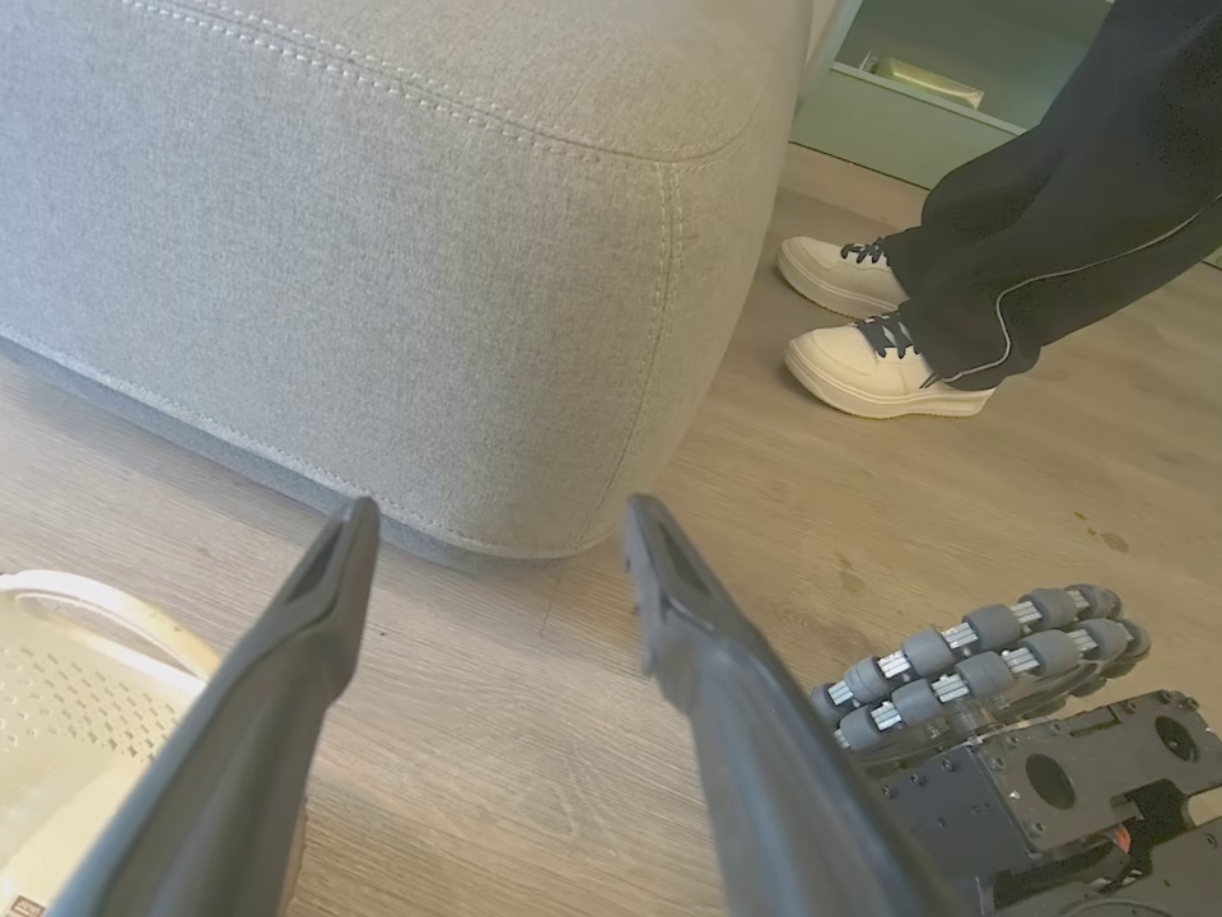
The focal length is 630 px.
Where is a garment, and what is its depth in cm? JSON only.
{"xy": [1188, 131], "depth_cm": 46.9}
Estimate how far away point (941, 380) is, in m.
0.74
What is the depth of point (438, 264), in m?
0.26
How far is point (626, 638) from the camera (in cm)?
47.6
